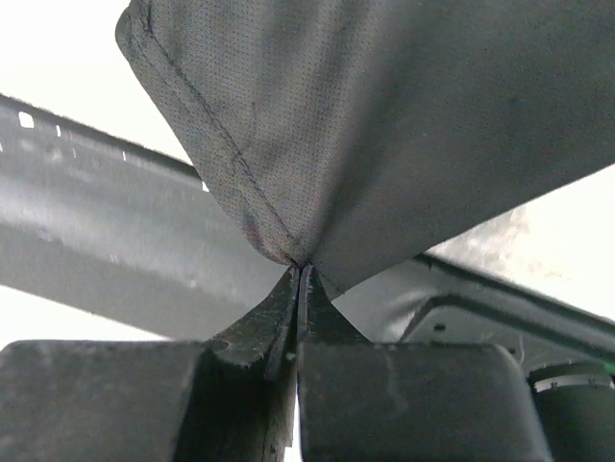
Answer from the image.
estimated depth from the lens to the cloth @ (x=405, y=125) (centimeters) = 14
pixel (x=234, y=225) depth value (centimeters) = 18
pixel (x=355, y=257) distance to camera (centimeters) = 17
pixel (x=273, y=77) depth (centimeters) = 13
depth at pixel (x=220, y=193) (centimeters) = 16
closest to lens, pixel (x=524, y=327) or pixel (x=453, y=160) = pixel (x=453, y=160)
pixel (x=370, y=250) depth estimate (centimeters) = 17
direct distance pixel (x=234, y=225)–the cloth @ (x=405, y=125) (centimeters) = 9
